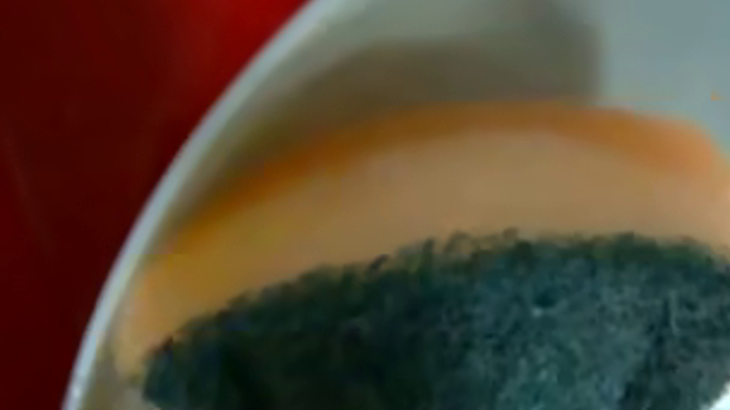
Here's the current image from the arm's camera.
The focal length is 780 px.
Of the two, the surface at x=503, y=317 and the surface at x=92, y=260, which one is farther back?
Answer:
Of the surface at x=503, y=317 and the surface at x=92, y=260, the one sitting further away is the surface at x=92, y=260.
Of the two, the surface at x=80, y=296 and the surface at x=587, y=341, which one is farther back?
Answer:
Of the surface at x=80, y=296 and the surface at x=587, y=341, the one sitting further away is the surface at x=80, y=296.
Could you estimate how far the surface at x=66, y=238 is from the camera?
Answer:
Measured from the camera, the surface at x=66, y=238 is 9.2 cm away.
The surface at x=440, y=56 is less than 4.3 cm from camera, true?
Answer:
no
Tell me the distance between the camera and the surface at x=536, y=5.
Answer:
Looking through the camera, the surface at x=536, y=5 is about 8.8 cm away.
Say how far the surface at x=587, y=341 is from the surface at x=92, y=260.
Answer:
The direct distance between the surface at x=587, y=341 and the surface at x=92, y=260 works out to 5.6 cm.
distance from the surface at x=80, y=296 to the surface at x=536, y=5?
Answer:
The distance separating the surface at x=80, y=296 and the surface at x=536, y=5 is roughly 6.2 cm.
